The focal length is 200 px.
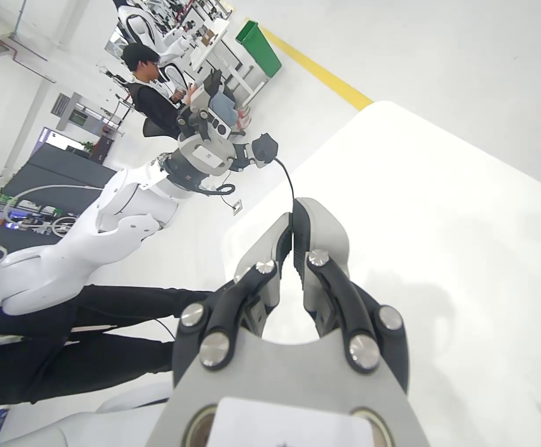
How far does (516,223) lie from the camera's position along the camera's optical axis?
0.715 ft

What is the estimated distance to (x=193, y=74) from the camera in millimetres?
2366

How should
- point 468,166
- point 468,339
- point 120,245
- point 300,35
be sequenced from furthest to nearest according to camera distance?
point 300,35 > point 120,245 > point 468,166 > point 468,339

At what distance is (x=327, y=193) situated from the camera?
0.429 m

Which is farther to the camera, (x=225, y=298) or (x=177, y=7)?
(x=177, y=7)

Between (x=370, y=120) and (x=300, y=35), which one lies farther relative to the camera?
(x=300, y=35)

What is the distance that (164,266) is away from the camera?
2.323 meters

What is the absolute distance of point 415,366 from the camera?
0.252 meters

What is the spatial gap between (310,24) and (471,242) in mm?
2932

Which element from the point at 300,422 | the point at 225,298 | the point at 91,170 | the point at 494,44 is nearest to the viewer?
the point at 300,422

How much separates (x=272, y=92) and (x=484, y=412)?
8.330ft

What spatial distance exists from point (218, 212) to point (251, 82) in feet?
5.966

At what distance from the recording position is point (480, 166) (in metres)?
0.257

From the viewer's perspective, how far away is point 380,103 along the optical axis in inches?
15.99

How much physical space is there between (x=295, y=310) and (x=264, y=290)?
0.347 metres

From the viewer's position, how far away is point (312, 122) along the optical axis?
1.521m

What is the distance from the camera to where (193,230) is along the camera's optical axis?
2.197 meters

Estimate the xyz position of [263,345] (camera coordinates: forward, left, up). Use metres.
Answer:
(0.063, 0.002, -0.037)

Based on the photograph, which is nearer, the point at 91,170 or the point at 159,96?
the point at 159,96

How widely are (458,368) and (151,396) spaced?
0.532 m

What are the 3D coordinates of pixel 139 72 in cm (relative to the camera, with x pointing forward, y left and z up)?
(157.0, 100.3, 118.1)

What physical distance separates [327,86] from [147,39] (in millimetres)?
1749

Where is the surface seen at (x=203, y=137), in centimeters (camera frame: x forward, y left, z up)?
(26.1, 8.6, 11.4)
